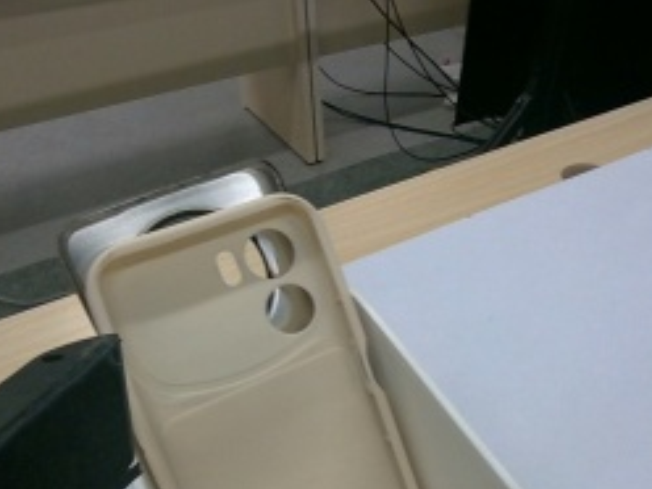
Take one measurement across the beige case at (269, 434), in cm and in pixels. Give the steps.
True size ≈ 8.4 cm
Endpoints: (151, 478), (383, 393)
Size in pixels = sqrt((383 - 151)^2 + (478 - 393)^2) = 247 px
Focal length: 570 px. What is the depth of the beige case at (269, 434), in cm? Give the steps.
Depth = focal length * true size / size in pixels = 570 * 8.4 / 247 = 19.4 cm
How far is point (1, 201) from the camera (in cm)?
176.0
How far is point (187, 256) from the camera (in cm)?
19.2
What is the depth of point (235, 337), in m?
0.199
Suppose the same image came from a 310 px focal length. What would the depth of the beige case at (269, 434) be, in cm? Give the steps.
Depth = focal length * true size / size in pixels = 310 * 8.4 / 247 = 10.5 cm
